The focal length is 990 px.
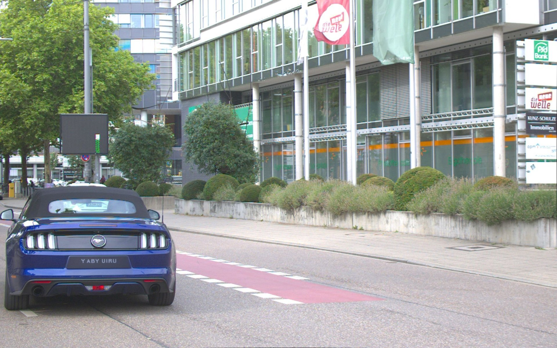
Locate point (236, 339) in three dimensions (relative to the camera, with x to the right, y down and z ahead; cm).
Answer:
(-38, 158, 935)

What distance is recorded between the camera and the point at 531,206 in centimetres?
1977

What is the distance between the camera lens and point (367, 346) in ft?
29.7

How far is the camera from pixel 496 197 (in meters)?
20.8

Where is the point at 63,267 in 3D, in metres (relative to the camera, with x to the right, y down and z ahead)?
(-2.13, 0.96, 9.96)

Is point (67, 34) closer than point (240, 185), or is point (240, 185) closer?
point (240, 185)

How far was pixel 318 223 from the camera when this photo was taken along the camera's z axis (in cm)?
2916

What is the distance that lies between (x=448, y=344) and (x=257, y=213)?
80.7ft

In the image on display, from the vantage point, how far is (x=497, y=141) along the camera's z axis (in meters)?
37.6

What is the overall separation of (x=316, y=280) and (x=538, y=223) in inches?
245

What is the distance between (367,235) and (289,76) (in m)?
26.7

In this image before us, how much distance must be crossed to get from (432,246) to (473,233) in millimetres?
1128

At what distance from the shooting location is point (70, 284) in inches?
393

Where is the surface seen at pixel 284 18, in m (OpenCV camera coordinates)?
(0.39, -7.73, 50.82)

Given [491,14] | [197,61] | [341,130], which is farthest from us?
[197,61]

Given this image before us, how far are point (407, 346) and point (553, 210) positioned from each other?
11.1 m

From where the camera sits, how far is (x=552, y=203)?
19.4 metres

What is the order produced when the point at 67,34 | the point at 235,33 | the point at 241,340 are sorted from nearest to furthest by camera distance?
the point at 241,340
the point at 235,33
the point at 67,34

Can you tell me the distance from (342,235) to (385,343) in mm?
16440

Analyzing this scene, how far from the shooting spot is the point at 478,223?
21.5 m

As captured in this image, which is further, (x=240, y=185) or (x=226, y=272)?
(x=240, y=185)

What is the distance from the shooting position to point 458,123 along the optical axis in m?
39.6
